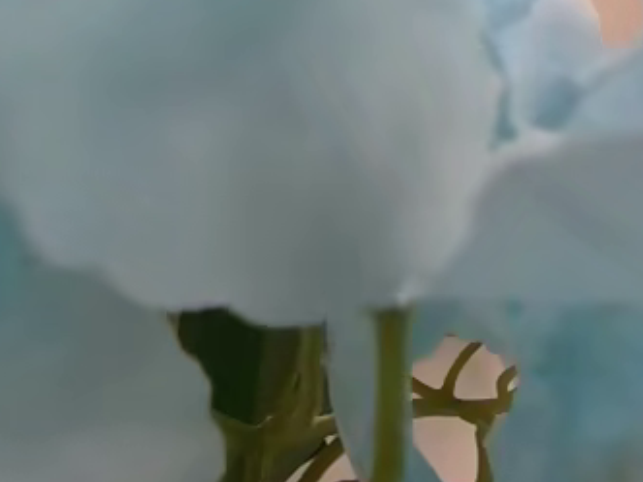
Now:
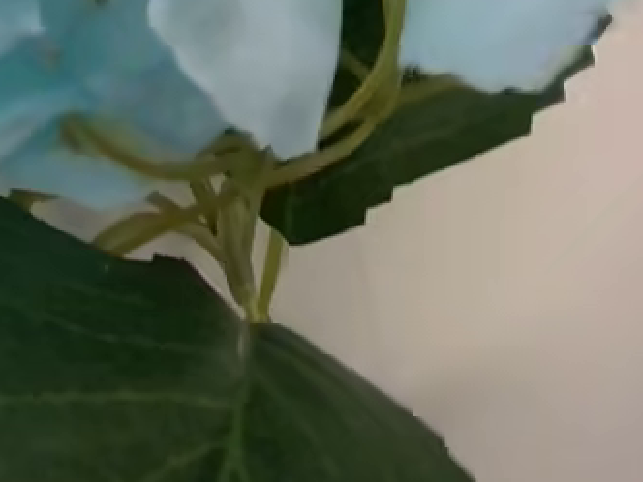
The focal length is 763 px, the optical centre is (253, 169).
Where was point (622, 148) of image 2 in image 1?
out of view
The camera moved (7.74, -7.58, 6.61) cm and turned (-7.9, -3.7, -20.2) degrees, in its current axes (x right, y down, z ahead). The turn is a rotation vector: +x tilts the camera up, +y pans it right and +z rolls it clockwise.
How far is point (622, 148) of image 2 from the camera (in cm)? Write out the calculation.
Same point in image 1: out of view, so can't triangulate
Depth by eye ≈ 19.3 cm
